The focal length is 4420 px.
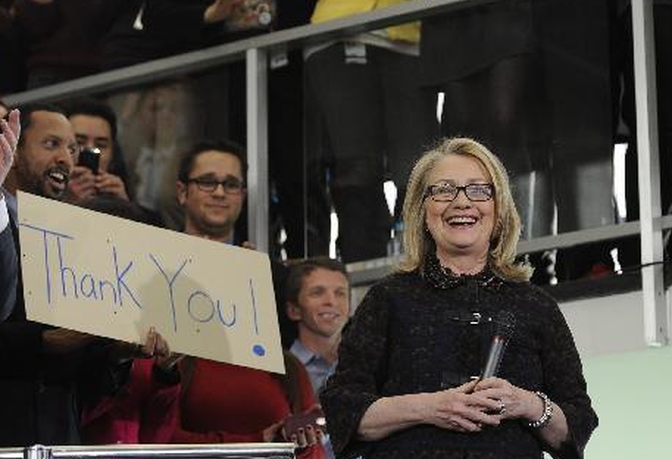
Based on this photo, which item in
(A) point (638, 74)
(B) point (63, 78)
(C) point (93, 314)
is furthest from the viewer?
(B) point (63, 78)

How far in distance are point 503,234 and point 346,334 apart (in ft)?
1.40

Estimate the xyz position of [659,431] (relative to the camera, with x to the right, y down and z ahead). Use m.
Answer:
(1.28, 0.80, 17.48)

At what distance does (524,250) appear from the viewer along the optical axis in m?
14.0

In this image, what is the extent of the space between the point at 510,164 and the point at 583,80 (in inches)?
14.3

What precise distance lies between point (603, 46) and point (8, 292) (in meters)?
4.42

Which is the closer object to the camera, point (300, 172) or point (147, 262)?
point (147, 262)

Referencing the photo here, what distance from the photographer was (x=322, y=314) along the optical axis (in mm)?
12362

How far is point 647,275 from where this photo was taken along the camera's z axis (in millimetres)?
13768

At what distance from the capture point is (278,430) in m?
11.1

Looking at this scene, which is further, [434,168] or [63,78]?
[63,78]

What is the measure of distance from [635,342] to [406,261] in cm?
488

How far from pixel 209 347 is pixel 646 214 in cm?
309

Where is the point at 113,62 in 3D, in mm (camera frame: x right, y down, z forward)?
(-801, -602, 15932)

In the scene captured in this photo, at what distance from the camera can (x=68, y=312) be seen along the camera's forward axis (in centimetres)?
1034

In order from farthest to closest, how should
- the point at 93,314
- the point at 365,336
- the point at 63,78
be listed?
1. the point at 63,78
2. the point at 93,314
3. the point at 365,336

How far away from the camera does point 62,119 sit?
12.8 m

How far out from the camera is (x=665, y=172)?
13703 millimetres

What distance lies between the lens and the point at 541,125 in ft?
45.6

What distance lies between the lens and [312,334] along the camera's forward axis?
12386mm

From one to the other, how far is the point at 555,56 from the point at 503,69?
17 centimetres

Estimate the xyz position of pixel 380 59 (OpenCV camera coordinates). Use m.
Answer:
(0.15, -0.56, 14.67)
